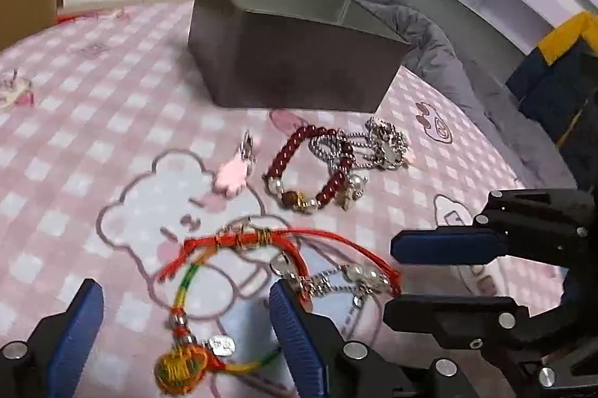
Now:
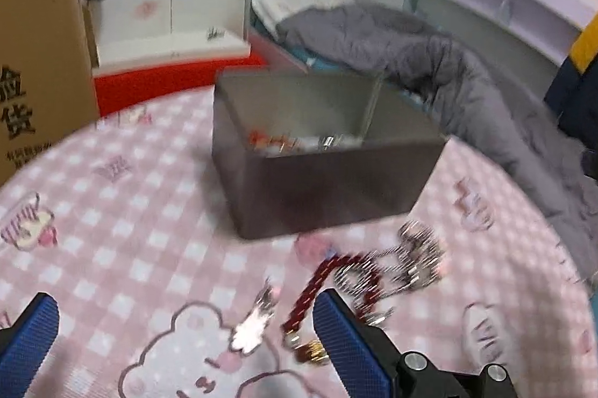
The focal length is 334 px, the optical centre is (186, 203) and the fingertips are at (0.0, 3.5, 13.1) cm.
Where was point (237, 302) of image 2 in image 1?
[217, 153]
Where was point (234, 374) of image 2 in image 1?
[219, 214]
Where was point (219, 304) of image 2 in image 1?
[200, 153]
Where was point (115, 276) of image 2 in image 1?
[93, 128]
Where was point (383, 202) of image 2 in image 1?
[349, 100]
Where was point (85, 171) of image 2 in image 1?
[64, 51]
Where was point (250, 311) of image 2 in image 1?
[232, 156]
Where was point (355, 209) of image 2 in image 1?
[323, 100]
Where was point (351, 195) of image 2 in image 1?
[320, 88]
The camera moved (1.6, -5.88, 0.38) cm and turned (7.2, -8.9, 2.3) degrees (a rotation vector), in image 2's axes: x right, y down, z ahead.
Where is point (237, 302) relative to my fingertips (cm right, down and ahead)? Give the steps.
In image 1: (217, 153)
Lens distortion: small
Corrected for the turn = (217, 153) rotated by (-7.2, 8.9, -2.3) degrees = (269, 192)
Shift in y = 192 - 302 = -110 px
Pixels from centre = 192 - 203 = -11 px
Depth = (focal length · move down - pixels from centre · move ahead) / shift = (334 · (-5.88) - (-11) · 0.38) / (-110) = (-1963.92 - (-4.18)) / (-110) = -1959.74 / (-110) = 17.8 cm
Right of the camera ≈ 2.8 cm
Down from the camera ≈ 5.5 cm
Offset = (right, down, depth) - fingertips = (2.8, 5.5, 17.8) - (0.0, 3.5, 13.1) = (2.8, 2.0, 4.7) cm
Between the fingers? no
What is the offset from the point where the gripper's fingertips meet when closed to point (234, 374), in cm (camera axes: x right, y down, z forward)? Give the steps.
In image 1: (219, 214)
Lens distortion: too large to triangulate
Depth ≈ 14.2 cm
Right of the camera ≈ 2.3 cm
Down from the camera ≈ 8.2 cm
Offset = (right, down, depth) - fingertips = (2.3, 8.2, 14.2) - (0.0, 3.5, 13.1) = (2.3, 4.7, 1.1) cm
Between the fingers? no
